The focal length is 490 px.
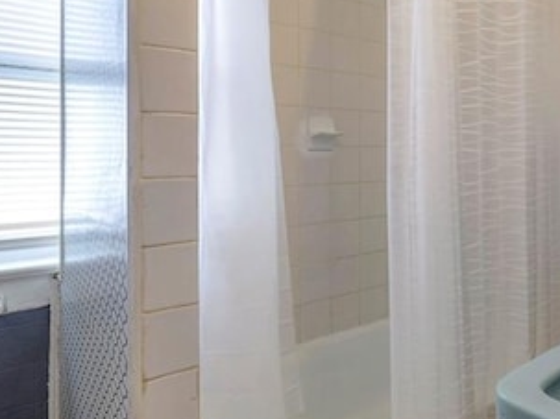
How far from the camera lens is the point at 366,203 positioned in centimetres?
208

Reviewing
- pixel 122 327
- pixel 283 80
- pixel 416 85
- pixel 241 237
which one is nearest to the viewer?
pixel 122 327

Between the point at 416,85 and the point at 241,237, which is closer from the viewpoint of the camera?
the point at 416,85

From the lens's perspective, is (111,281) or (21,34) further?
(21,34)

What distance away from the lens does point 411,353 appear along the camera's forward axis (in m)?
1.24

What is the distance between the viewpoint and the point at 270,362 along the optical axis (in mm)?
1413

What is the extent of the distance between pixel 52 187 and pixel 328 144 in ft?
3.20

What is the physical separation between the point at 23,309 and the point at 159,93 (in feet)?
3.08

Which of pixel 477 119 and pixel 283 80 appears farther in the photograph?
pixel 283 80

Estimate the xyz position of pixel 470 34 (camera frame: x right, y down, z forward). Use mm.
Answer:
(510, -470, 1208)

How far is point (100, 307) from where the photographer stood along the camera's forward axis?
0.91 m

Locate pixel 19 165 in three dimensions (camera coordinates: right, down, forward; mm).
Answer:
(-674, -127, 1385)

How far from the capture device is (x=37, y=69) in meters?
1.38

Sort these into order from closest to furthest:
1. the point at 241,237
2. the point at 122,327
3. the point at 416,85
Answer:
1. the point at 122,327
2. the point at 416,85
3. the point at 241,237

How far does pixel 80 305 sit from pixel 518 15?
4.37ft

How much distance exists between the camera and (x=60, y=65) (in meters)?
1.32

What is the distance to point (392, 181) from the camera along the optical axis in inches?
47.2

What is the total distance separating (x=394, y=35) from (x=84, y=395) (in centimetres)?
105

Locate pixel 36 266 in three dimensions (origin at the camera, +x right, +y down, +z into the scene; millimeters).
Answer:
(-618, 137, 1383)

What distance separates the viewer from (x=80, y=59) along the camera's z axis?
1032 mm

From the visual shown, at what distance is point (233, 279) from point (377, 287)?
959mm

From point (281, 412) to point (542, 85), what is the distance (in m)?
1.24

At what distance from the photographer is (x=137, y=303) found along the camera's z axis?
0.70 meters
